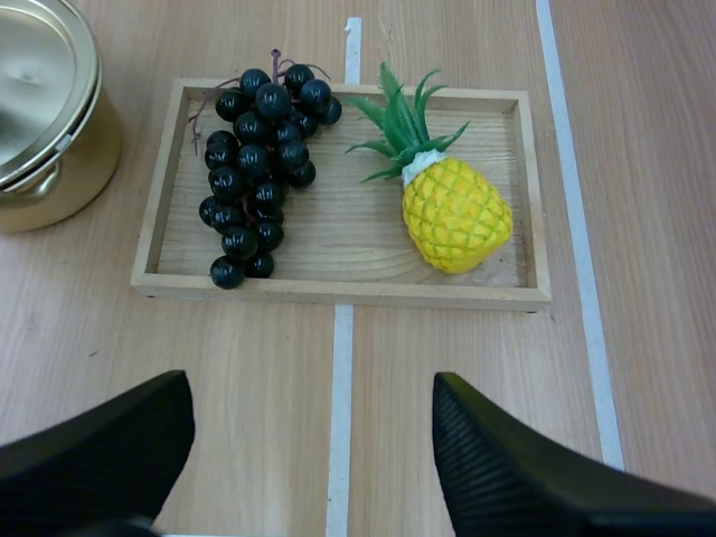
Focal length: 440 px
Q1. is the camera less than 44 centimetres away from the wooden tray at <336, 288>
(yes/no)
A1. yes

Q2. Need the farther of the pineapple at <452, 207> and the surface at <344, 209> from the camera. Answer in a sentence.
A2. Measured from the camera, the farther of the pineapple at <452, 207> and the surface at <344, 209> is the surface at <344, 209>.

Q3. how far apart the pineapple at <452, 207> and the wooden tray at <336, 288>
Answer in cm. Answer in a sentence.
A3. Measured point to point, the pineapple at <452, 207> and the wooden tray at <336, 288> are 8.6 centimetres apart.

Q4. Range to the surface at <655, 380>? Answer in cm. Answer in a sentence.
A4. The camera is separated from the surface at <655, 380> by 27.7 centimetres.

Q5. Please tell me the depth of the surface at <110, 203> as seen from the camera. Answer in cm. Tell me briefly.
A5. The surface at <110, 203> sits 31.2 centimetres from the camera.

